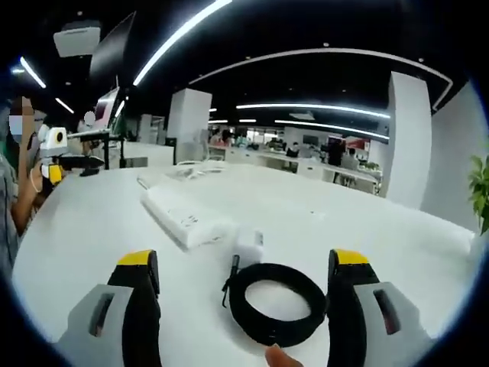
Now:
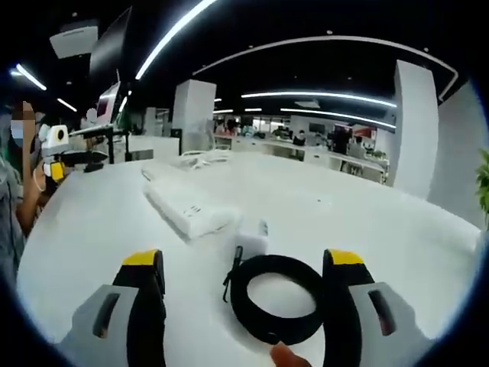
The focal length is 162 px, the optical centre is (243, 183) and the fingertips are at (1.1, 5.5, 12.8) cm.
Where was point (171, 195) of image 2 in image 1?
[167, 204]
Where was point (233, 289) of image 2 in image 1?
[231, 295]
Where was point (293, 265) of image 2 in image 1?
[289, 273]
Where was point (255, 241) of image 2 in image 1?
[251, 251]
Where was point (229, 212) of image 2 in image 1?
[226, 223]
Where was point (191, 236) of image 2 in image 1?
[188, 245]
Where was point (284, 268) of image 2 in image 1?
[280, 276]
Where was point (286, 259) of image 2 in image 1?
[282, 267]
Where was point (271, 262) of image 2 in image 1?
[268, 270]
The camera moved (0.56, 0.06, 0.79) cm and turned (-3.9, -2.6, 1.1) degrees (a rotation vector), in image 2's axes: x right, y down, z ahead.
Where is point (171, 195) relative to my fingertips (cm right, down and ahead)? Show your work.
Match in image 1: (167, 204)
Lens distortion: small
Without the rotation = (167, 204) rotated by (3.9, 2.6, -1.1) degrees = (177, 194)
Disparity in x = 177 − 171 = 6 px, too small to triangulate
Depth by eye ≈ 25.5 cm
Right of the camera ≈ -12.2 cm
Down from the camera ≈ 2.1 cm
Offset = (right, down, depth) − fingertips = (-12.2, 2.1, 25.5) − (1.1, 5.5, 12.8) = (-13.3, -3.4, 12.7) cm
Would closing now pinch that exact spot? no
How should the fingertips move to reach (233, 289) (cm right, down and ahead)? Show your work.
Match in image 1: (231, 295)
Lens distortion: too large to triangulate
Depth by eye ≈ 10.6 cm
Right of the camera ≈ -0.8 cm
Down from the camera ≈ 8.3 cm
Offset = (right, down, depth) − fingertips = (-0.8, 8.3, 10.6) − (1.1, 5.5, 12.8) = (-1.9, 2.8, -2.2) cm
Would closing now pinch that exact spot? no
